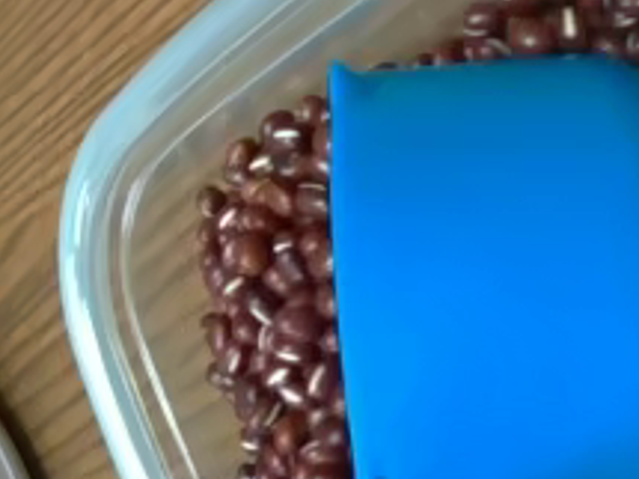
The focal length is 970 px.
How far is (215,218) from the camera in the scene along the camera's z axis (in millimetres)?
192

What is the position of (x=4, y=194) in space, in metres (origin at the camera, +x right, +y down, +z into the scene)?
(-0.101, -0.014, 0.327)

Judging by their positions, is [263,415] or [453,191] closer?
[453,191]

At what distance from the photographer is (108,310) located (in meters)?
0.184

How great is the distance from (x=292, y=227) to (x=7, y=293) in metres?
0.183

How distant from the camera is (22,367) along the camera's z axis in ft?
1.103

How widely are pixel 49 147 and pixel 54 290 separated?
4.5cm

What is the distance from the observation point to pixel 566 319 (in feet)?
0.359

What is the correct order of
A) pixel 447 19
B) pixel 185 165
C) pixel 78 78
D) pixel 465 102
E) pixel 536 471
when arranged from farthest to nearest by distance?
pixel 78 78, pixel 185 165, pixel 447 19, pixel 465 102, pixel 536 471

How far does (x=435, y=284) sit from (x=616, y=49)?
53 mm

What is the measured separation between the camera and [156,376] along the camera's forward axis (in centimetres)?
18.7

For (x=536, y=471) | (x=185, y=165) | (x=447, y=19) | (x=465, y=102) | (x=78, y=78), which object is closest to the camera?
(x=536, y=471)

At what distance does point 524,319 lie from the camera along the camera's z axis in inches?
4.32

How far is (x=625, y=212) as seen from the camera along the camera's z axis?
0.377ft

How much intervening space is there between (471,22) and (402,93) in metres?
0.030

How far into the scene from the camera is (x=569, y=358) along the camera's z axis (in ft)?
0.355

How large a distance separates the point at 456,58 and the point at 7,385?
0.242 metres

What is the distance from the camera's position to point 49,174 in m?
0.310

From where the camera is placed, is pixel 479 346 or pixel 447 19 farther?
pixel 447 19

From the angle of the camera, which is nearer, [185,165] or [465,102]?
[465,102]

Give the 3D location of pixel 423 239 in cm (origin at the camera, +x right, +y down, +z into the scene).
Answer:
(1.3, 0.0, 11.4)

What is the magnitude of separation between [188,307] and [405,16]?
75 mm

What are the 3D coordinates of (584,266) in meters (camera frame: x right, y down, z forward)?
(0.031, 0.003, 0.112)
